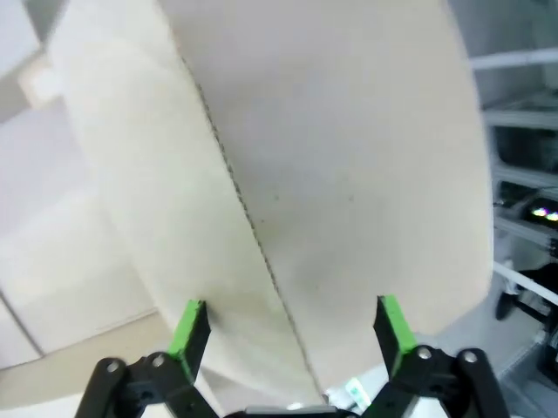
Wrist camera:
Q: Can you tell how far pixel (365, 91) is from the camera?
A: Maybe 30.0 cm.
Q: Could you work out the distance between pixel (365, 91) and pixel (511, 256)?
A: About 185.0 cm, straight-line.
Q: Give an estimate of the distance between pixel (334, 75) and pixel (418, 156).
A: About 13.5 cm.
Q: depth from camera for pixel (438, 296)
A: Its depth is about 40.2 cm.
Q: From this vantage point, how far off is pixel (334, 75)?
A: 28.8 cm.
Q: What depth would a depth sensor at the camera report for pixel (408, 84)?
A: I'd say 31.0 cm.
